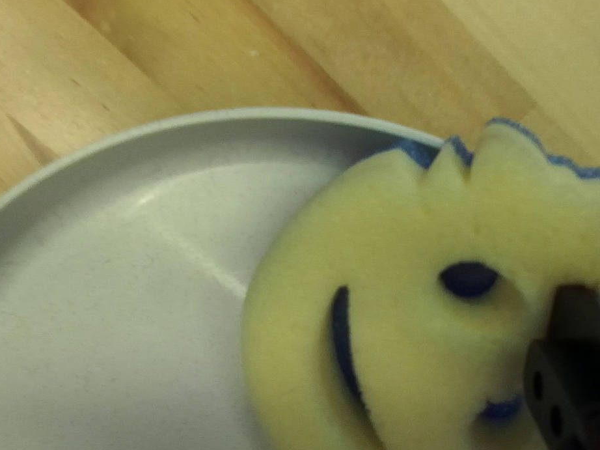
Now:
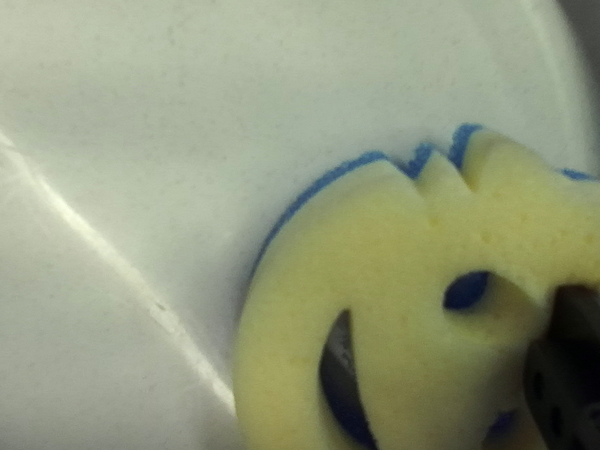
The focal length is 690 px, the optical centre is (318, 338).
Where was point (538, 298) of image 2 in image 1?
moved
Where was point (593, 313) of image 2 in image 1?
on the gripper
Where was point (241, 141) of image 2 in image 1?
hidden
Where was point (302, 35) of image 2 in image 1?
hidden
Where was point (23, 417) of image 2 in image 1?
out of view
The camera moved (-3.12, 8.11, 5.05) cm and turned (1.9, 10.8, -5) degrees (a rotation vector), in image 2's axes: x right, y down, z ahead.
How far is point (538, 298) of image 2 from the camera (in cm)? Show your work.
Match in image 1: it moved, so can't triangulate
Depth by eye ≈ 15.0 cm
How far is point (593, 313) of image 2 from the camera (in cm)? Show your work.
Match in image 1: it moves with the camera, so can't triangulate
Depth by eye ≈ 13.6 cm
